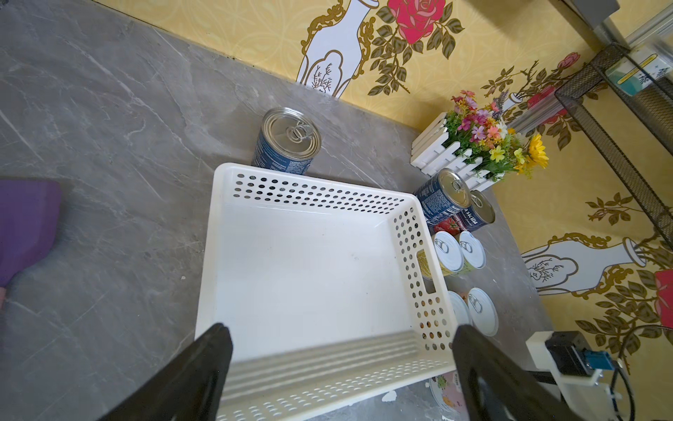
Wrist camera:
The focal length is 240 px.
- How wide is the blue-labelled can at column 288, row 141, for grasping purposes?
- The width across the blue-labelled can at column 288, row 141 works out to 8.5 cm.
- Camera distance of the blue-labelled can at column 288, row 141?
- In camera coordinates, the blue-labelled can at column 288, row 141 has a depth of 32.0 cm.
